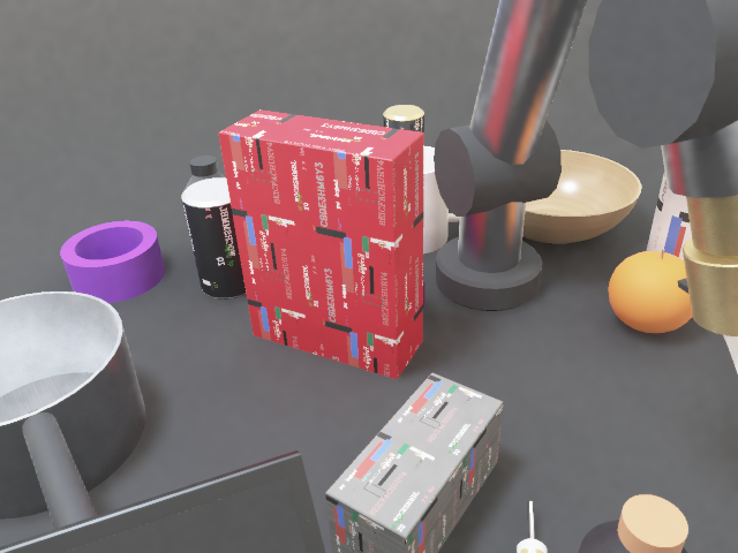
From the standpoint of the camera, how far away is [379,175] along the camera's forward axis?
1.630 feet

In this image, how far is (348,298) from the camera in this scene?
57.9 cm

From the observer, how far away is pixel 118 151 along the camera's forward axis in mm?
1116

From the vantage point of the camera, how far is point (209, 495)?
305mm

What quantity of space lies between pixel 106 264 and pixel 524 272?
45.1 centimetres

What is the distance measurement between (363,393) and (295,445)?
0.082m

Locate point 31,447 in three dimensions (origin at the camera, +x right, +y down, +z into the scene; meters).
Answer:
(-0.219, 0.111, 0.422)

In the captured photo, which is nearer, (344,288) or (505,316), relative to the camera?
(344,288)

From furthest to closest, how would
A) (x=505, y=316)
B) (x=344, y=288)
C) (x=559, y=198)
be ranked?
(x=559, y=198), (x=505, y=316), (x=344, y=288)

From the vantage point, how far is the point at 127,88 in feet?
4.696

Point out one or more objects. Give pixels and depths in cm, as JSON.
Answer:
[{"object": "can", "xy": [213, 239], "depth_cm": 68.0}, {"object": "box", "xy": [330, 235], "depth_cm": 55.1}]

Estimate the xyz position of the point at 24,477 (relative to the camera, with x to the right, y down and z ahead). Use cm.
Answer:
(-25.1, 14.7, 47.3)

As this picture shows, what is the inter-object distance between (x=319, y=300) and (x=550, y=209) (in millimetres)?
411

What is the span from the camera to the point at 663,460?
514 mm

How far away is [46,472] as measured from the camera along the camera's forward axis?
39.1 centimetres

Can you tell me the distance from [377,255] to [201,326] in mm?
247

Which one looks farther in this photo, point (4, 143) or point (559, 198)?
point (4, 143)

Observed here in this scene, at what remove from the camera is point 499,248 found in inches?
26.42
